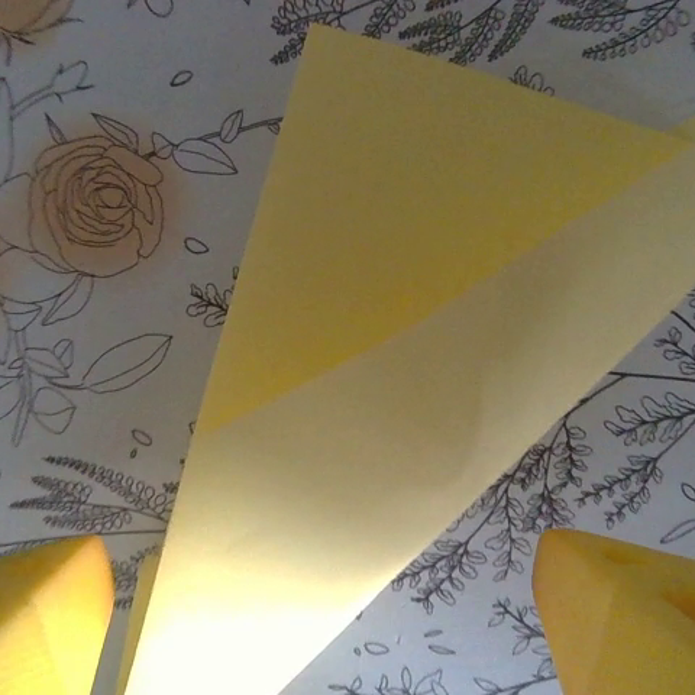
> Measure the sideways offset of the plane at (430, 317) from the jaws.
2.0 cm to the right
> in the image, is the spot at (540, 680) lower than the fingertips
yes
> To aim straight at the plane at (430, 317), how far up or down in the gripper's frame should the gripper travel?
3.2 cm up
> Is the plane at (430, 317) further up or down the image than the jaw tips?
up
